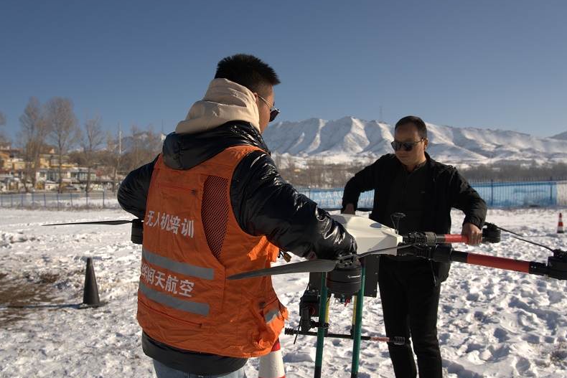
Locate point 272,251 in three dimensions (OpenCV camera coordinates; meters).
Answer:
(-0.05, 0.25, 1.62)

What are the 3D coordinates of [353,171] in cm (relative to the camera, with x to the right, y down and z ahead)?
(1262, -312, 7196)

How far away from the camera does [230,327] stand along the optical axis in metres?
1.46

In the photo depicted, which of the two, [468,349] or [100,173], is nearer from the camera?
[468,349]

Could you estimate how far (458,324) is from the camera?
15.3 feet

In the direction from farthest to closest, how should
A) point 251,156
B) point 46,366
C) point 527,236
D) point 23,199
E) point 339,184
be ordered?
point 339,184 > point 23,199 > point 527,236 > point 46,366 > point 251,156

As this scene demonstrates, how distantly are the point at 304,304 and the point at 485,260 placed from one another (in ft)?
2.89

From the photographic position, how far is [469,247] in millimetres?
9939

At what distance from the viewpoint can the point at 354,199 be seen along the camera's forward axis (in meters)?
3.31

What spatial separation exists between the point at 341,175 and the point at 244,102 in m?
64.8

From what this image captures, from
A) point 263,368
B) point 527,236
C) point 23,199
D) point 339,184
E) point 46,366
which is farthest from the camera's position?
point 339,184

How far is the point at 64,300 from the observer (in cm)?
599

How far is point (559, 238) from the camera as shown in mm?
11079

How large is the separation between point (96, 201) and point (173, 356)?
40.1 m

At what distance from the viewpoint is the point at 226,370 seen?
1501 millimetres

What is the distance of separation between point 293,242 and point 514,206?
91.1 feet

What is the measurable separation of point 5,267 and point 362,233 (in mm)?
8929

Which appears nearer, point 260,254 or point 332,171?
point 260,254

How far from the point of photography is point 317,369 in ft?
6.45

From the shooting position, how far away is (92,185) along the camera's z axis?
226ft

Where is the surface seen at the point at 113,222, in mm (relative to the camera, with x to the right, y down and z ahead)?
(-1057, 210, 2461)

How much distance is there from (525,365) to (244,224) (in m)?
3.48

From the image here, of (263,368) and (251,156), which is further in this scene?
(263,368)
